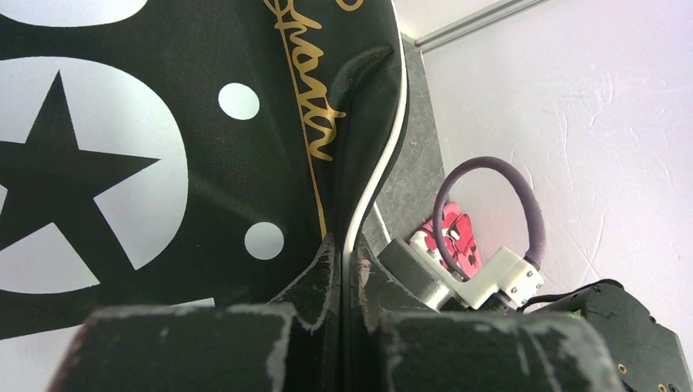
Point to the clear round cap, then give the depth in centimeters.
No clear round cap in this image
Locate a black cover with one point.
(x=203, y=171)
